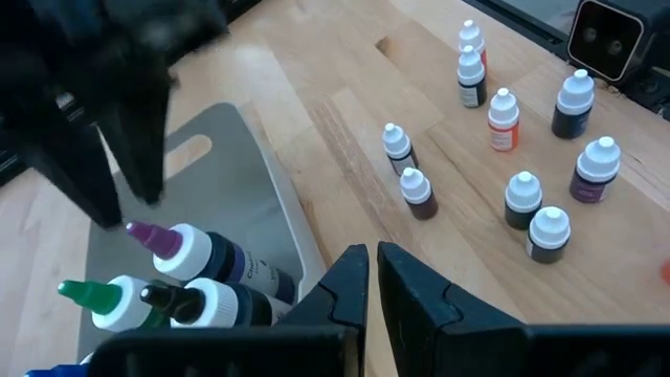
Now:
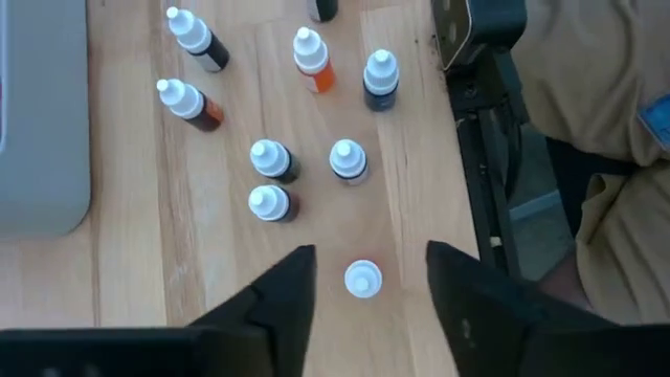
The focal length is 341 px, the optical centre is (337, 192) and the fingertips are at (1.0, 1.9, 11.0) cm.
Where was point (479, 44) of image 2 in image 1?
[651, 35]
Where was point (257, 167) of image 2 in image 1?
[511, 206]
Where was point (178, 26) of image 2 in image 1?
[391, 136]
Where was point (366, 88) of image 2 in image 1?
[566, 114]
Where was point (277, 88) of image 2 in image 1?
[473, 162]
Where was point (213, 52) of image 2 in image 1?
[412, 154]
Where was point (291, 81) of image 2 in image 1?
[482, 153]
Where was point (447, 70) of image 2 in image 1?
[621, 79]
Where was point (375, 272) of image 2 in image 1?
out of view
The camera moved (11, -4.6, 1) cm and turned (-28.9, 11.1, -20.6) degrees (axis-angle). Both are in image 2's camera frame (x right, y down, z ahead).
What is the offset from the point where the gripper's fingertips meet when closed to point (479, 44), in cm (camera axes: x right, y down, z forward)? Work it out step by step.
Same point in image 1: (651, 35)
Lens distortion: small
Without the rotation = (651, 35) rotated by (28.9, -11.1, 20.6) degrees = (687, -39)
Disparity in x = 687 - 479 = 208 px
Pixels from centre = 687 - 337 = 350 px
Depth = (focal length * move right - pixels from centre * move ahead) / disparity = (341 * 11 - 350 * 1) / 208 = (3751 - 350) / 208 = 3401 / 208 = 16.4 cm
Right of the camera: about 6.9 cm
Down from the camera: about -7.2 cm
From the fingertips = (right, down, depth) - fingertips = (6.9, -7.2, 16.4) - (1.0, 1.9, 11.0) = (5.9, -9.1, 5.4) cm
Between the fingers? no
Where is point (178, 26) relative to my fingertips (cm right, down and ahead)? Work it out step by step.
Same point in image 1: (391, 136)
Lens distortion: small
Without the rotation = (391, 136) rotated by (28.9, -11.1, 20.6) degrees = (384, -51)
Disparity in x = 384 - 178 = 206 px
Pixels from centre = 384 - 337 = 47 px
Depth = (focal length * move right - pixels from centre * move ahead) / disparity = (341 * 11 - 47 * 1) / 206 = (3751 - 47) / 206 = 3704 / 206 = 18.0 cm
Right of the camera: about -8.5 cm
Down from the camera: about -8.9 cm
From the fingertips = (right, down, depth) - fingertips = (-8.5, -8.9, 18.0) - (1.0, 1.9, 11.0) = (-9.5, -10.8, 7.0) cm
Between the fingers? no
